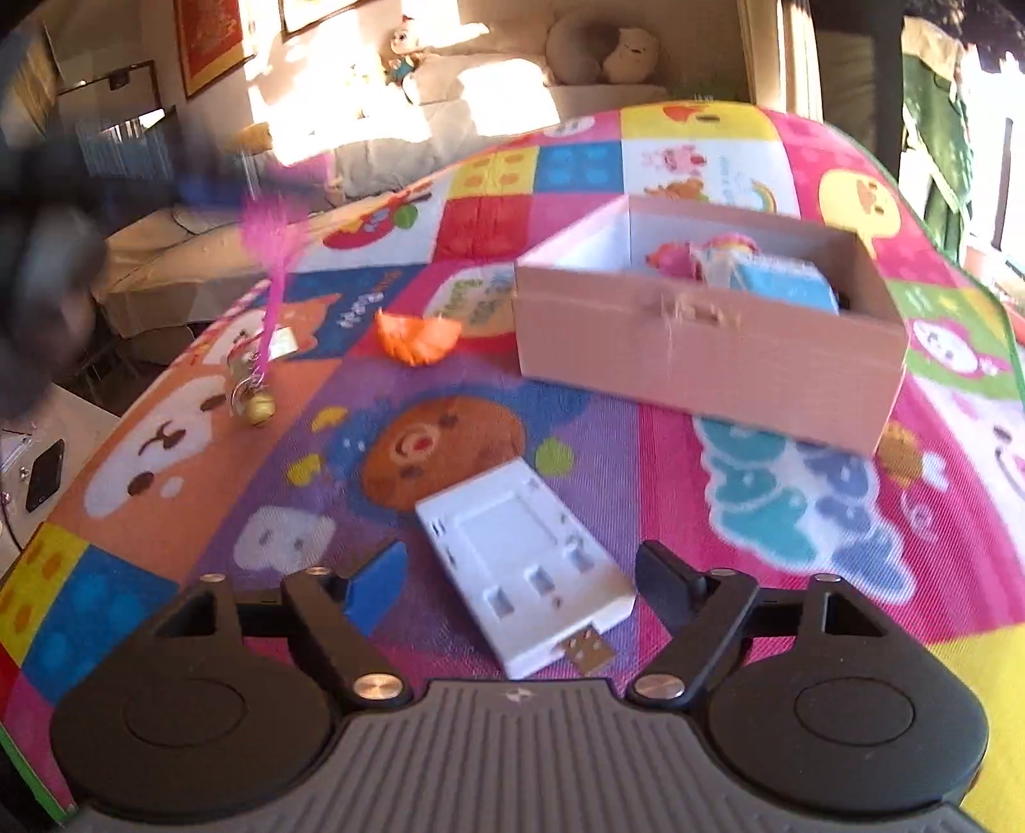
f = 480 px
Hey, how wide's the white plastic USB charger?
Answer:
~4.9 centimeters
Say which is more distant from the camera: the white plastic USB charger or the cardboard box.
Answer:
The cardboard box
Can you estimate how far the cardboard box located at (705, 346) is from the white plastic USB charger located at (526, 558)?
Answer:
~12.8 centimeters
